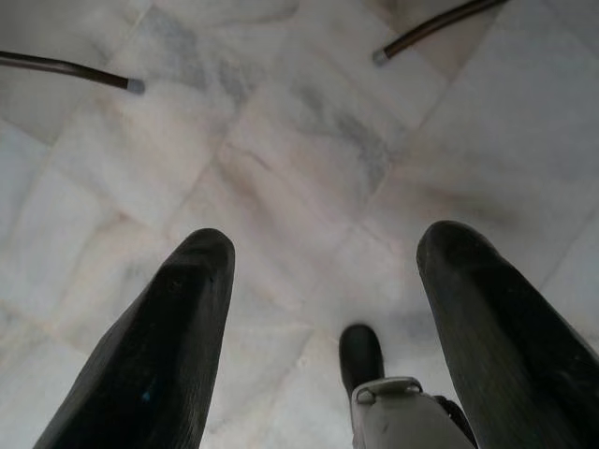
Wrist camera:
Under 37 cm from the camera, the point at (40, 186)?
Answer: nope
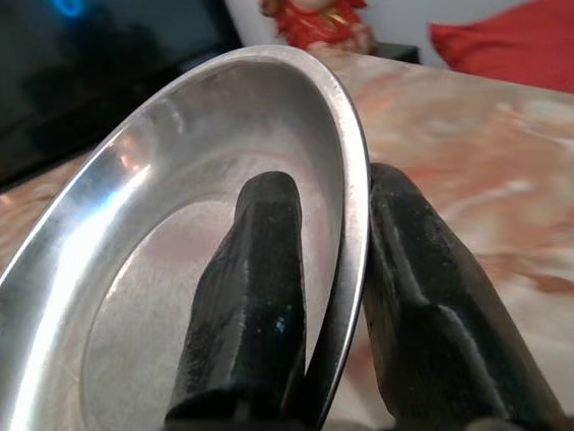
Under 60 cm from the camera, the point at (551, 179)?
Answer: yep
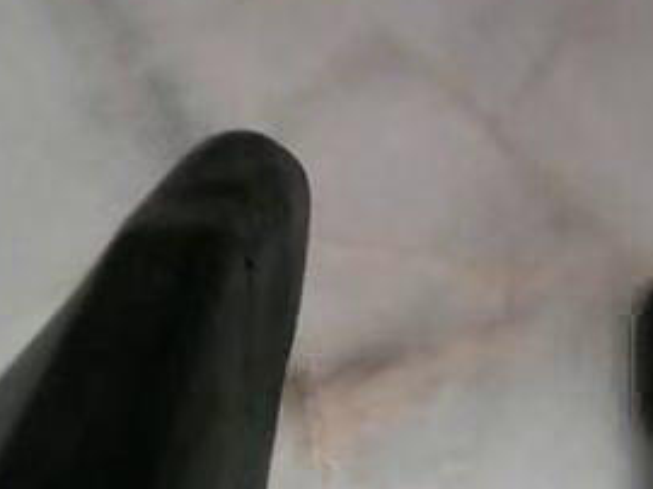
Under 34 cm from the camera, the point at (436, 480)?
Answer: nope
